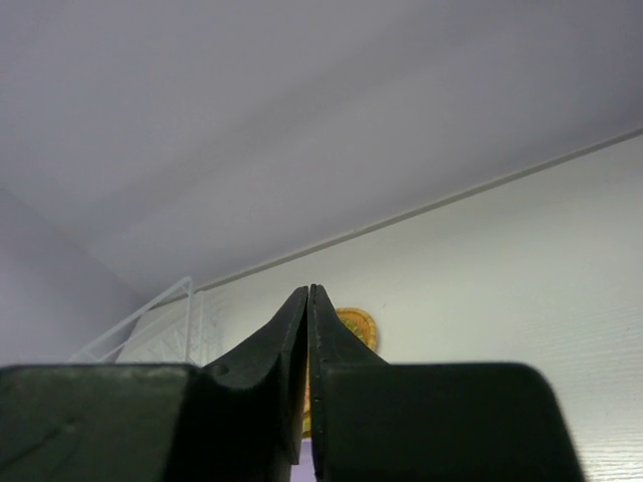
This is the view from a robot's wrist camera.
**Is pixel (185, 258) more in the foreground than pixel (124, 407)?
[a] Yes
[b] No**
[b]

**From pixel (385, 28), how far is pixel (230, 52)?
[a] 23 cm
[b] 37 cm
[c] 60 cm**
[a]

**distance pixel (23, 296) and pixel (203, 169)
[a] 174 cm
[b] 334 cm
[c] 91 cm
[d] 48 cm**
[d]

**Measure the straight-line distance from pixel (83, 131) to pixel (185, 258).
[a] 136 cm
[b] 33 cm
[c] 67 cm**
[b]

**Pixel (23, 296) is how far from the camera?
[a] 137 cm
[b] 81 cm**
[b]

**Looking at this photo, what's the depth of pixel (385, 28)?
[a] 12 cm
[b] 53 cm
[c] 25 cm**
[b]

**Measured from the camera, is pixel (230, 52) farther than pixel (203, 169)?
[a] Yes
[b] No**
[b]

